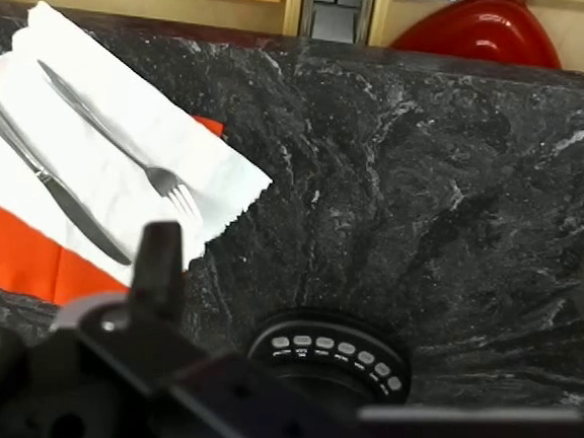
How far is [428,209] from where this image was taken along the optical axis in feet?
2.138

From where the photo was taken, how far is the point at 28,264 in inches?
28.59

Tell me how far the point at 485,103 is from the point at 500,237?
131 millimetres

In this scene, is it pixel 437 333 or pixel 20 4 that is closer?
pixel 20 4

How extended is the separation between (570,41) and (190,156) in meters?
0.376

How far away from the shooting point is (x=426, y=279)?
0.693 meters

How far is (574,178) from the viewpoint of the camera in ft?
2.051

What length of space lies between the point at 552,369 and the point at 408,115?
1.014 feet

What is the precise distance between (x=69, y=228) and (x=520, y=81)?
42.0 centimetres

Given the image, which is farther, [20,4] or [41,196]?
[41,196]

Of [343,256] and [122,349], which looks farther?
[343,256]

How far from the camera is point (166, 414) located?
95 mm

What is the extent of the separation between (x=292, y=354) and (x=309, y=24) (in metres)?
0.308

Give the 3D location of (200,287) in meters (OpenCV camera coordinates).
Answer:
(-0.089, 0.066, 0.720)

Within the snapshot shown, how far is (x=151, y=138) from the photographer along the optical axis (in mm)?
633

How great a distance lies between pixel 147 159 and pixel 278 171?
4.55 inches

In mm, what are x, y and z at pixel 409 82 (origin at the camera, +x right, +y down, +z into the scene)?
(92, -108, 587)

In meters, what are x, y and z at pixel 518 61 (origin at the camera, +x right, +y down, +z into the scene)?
(0.214, -0.150, 0.712)

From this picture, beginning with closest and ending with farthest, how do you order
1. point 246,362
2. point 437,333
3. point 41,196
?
point 246,362 → point 41,196 → point 437,333

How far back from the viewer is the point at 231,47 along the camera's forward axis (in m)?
0.582

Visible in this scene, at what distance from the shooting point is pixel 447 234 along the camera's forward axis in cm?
66.5

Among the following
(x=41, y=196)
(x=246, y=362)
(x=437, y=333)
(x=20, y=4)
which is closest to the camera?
(x=246, y=362)

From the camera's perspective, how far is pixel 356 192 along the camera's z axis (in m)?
0.647
